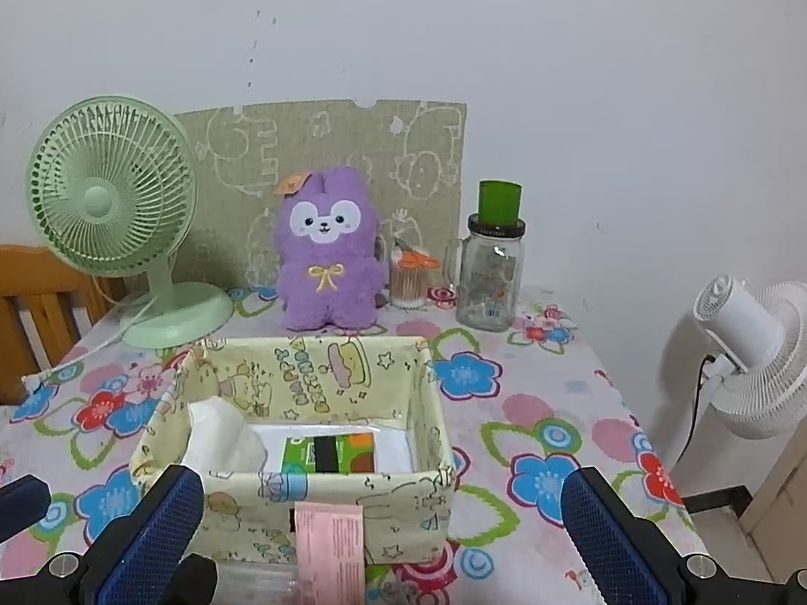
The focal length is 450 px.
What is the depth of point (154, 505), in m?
0.087
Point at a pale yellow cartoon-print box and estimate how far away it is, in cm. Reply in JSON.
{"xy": [302, 379], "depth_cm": 37.0}
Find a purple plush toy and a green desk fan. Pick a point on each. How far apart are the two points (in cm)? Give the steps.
Purple plush toy: pixel (330, 278), depth ≈ 53.9 cm
Green desk fan: pixel (109, 168), depth ≈ 37.2 cm
Offset across the image ≈ 24.2 cm
Depth offset = 53.9 − 37.2 = 16.7 cm
Distance = √(offset across the image² + depth offset²) = √(24.2² + 16.7²) = 29.4 cm
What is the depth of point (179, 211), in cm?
43.7
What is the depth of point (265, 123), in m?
0.559
